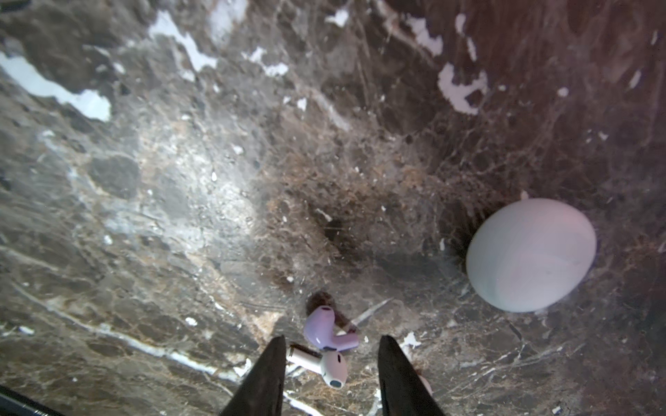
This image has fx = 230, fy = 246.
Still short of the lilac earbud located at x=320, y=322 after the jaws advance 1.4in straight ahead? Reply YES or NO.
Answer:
NO
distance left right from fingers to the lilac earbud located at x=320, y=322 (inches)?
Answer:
0.2in left
